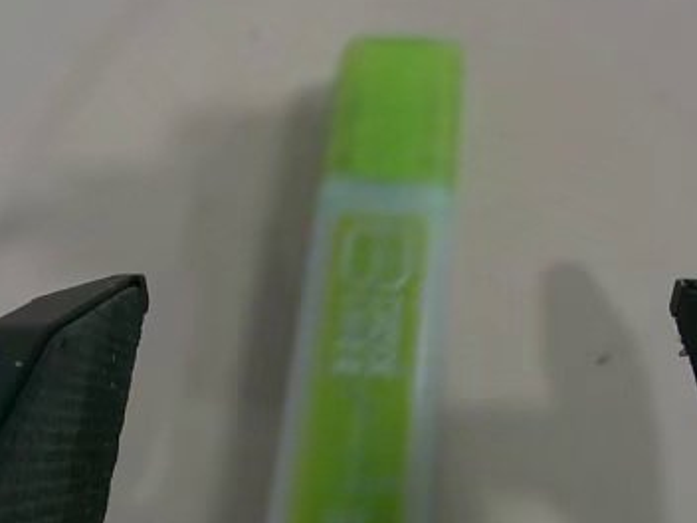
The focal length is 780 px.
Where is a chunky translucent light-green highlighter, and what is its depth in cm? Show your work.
Location: (369, 335)
Opposite edges: (295, 334), (438, 352)
Apparent size = √((438 - 295)² + (352 - 334)²) = 144 px
True size ≈ 2.2 cm
Depth = focal length · true size / apparent size = 780 · 2.2 / 144 = 11.9 cm
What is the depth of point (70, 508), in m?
0.076
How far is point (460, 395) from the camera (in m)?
0.129
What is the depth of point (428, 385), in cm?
11.2
